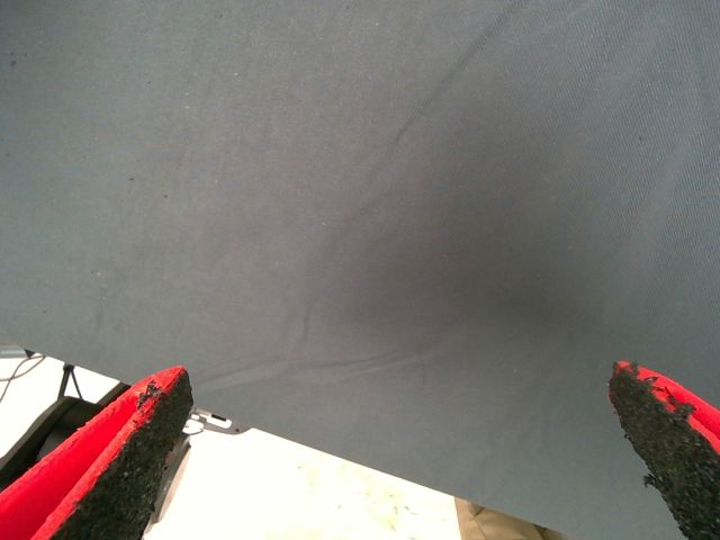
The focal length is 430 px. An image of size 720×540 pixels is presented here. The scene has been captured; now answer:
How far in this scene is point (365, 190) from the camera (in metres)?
0.23

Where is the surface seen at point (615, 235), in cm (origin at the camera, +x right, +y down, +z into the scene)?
(13.4, -1.6, 23.1)

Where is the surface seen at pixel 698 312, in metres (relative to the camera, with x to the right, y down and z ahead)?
(0.190, 0.027, 0.245)

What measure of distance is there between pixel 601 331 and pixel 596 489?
0.13 meters

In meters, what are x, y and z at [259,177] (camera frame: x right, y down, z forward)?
(-0.057, -0.047, 0.229)

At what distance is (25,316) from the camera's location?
26.7 cm

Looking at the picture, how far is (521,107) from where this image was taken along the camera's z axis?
0.21m

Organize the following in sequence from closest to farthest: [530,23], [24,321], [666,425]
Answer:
[666,425] < [530,23] < [24,321]

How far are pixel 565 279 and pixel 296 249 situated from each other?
0.15 m

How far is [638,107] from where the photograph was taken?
207 mm

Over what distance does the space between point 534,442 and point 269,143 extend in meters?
0.26

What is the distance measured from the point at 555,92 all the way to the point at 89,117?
0.23m

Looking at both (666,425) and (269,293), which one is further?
(269,293)

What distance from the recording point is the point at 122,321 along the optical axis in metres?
0.27

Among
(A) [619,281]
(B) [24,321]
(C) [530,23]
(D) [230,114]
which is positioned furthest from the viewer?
(B) [24,321]

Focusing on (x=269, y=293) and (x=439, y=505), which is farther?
(x=439, y=505)

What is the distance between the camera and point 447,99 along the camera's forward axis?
21.1 centimetres

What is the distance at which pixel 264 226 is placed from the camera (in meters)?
0.24

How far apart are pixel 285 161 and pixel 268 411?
16.8 centimetres

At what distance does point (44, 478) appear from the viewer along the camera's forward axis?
6.4 centimetres

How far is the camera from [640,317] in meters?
0.25

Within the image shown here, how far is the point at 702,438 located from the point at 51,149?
0.940 feet
